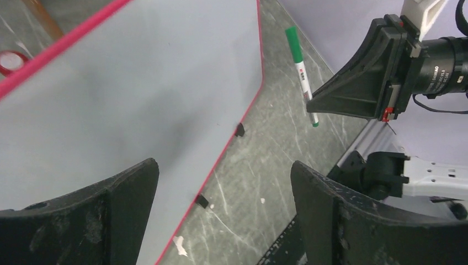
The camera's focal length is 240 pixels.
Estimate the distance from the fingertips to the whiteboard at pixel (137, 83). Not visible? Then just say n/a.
4.9 inches from the fingertips.
